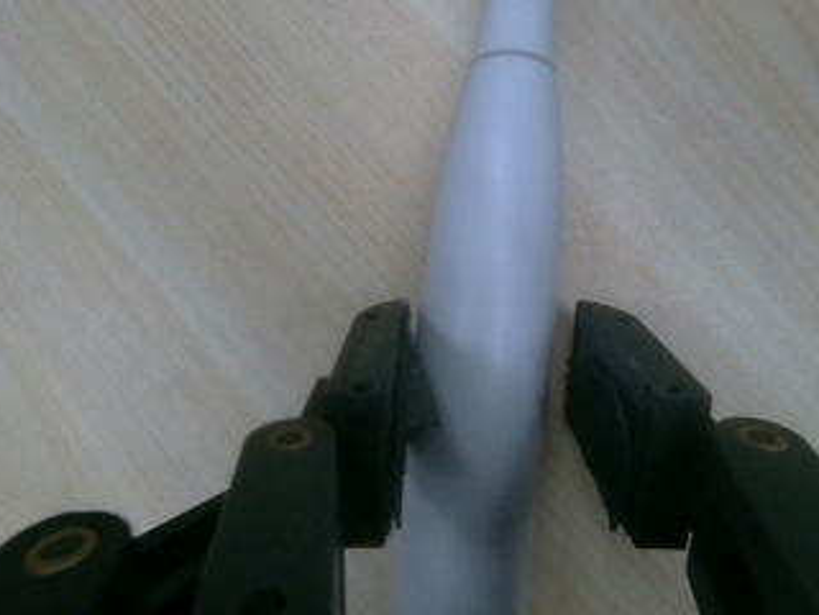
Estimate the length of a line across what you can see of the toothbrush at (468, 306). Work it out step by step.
Actual size ≈ 2.1 cm
Edge pixels: (423, 302), (553, 315)
Size in pixels = √((553 - 423)² + (315 - 302)²) = 131 px
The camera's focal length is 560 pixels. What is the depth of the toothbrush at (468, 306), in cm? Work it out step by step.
Distance = focal length · actual size / size in pixels = 560 · 2.1 / 131 = 9.0 cm
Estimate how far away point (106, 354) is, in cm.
12.0
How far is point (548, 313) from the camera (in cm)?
8.8
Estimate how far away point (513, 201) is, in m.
0.090
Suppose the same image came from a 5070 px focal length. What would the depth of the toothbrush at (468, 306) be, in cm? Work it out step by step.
Distance = focal length · actual size / size in pixels = 5070 · 2.1 / 131 = 81.3 cm
